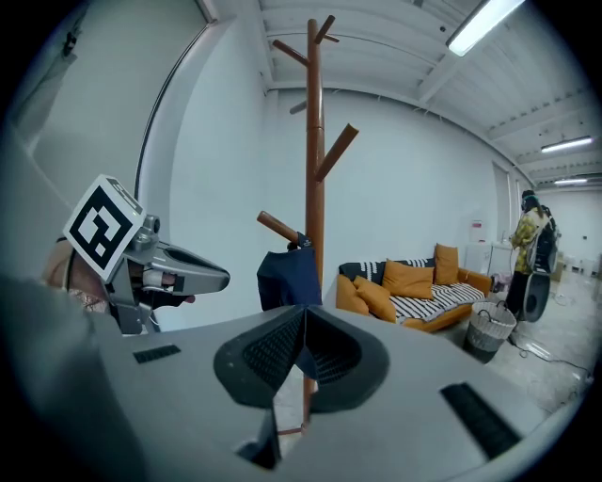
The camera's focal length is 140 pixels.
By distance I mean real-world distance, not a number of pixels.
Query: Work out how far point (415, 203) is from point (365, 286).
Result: 1.22 m
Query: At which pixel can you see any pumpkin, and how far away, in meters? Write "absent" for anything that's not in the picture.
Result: absent
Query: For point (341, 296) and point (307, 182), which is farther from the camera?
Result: Point (341, 296)
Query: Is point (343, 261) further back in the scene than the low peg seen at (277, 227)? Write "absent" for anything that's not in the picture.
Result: Yes
